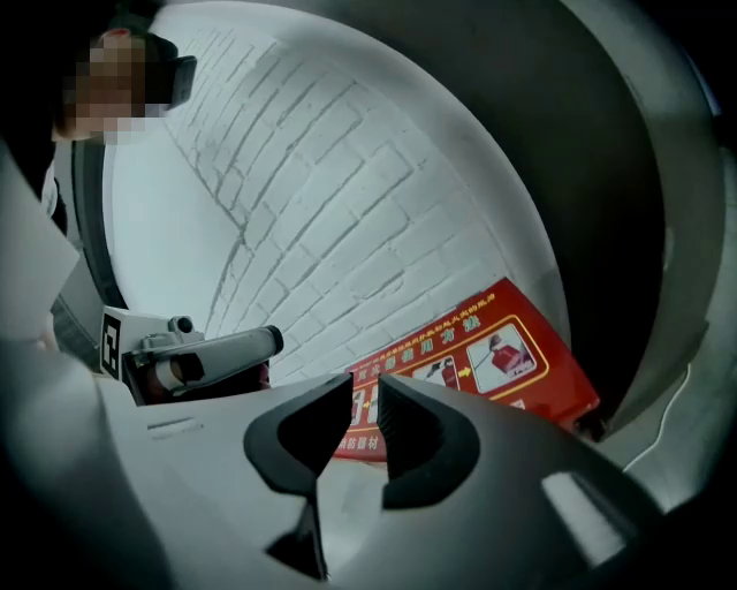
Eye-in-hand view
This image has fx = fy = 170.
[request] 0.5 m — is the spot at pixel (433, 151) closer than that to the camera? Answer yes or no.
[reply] Yes
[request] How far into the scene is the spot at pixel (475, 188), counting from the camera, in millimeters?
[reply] 222 mm
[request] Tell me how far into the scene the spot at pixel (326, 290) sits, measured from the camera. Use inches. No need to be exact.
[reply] 15 in
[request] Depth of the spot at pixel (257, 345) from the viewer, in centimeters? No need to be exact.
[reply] 11 cm
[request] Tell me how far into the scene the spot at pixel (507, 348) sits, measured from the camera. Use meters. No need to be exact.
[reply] 0.15 m
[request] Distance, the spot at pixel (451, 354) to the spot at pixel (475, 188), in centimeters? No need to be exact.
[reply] 25 cm
